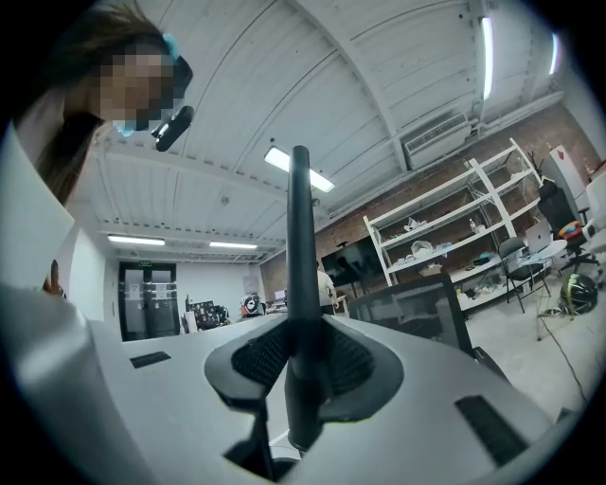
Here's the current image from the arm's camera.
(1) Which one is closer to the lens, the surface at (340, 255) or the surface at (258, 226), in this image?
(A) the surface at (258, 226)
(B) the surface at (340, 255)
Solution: B
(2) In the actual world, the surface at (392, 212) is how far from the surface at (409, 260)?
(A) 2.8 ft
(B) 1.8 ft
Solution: A
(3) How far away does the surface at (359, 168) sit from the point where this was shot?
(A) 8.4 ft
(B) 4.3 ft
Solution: A
